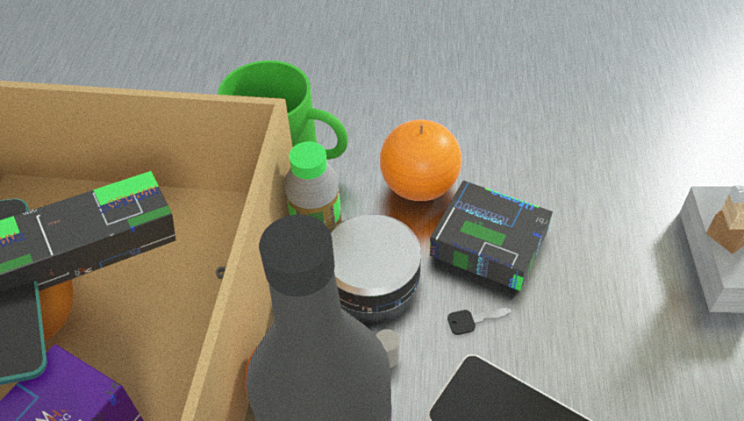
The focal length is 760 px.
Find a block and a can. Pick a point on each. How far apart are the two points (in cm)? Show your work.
Block: pixel (711, 254), depth ~ 62.8 cm
Can: pixel (375, 262), depth ~ 62.9 cm
Gap in the image plane ~ 27.7 cm
Depth gap = 62.9 - 62.8 = 0.1 cm
Straight-line distance = sqrt(gap in the image plane**2 + depth gap**2) = sqrt(27.7**2 + 0.1**2) = 27.7 cm
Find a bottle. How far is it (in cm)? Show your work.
Position in the image: (312, 185)
Opposite edges: (285, 189), (337, 184)
Span in the image = sqrt((337 - 285)**2 + (189 - 184)**2) = 52 px
True span ~ 4.3 cm
Depth = focal length * true span / span in the image = 760 * 4.3 / 52 = 62.8 cm
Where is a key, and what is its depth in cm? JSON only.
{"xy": [470, 320], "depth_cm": 62.9}
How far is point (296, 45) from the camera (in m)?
0.868
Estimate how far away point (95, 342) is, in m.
0.625
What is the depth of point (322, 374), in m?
0.356
